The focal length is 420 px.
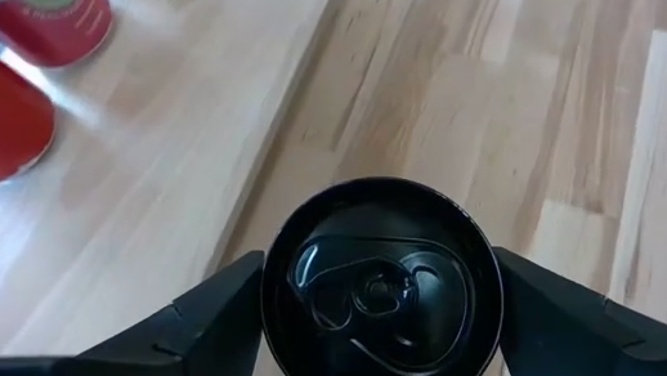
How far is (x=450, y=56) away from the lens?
0.295m

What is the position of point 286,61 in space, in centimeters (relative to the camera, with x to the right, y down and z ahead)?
(-2.8, -7.6, 25.2)

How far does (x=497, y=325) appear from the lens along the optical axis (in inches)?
3.58

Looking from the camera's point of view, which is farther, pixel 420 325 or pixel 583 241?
pixel 583 241

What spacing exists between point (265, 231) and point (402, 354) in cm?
18.6

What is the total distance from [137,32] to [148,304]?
0.174 metres

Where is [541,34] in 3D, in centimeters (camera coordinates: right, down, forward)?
(14.6, -10.8, 29.3)

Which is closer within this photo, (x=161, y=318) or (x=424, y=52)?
(x=161, y=318)

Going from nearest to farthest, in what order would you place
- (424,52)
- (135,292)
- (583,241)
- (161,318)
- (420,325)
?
1. (161,318)
2. (420,325)
3. (135,292)
4. (583,241)
5. (424,52)

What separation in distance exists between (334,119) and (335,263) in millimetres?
202

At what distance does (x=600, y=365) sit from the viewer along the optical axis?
0.062 metres

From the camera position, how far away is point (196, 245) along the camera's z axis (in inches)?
8.63

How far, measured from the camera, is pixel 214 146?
23.8 cm

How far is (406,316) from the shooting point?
0.091 m

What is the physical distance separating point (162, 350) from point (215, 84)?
216 mm

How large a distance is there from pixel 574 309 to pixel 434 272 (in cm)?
3.0

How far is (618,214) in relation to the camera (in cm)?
24.4

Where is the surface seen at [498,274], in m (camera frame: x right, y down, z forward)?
(0.037, 0.019, 0.092)

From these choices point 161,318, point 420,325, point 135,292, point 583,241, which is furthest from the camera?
point 583,241

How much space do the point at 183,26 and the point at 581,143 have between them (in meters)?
0.264

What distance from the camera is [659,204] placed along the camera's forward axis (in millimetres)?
244

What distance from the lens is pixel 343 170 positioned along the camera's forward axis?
0.898 ft
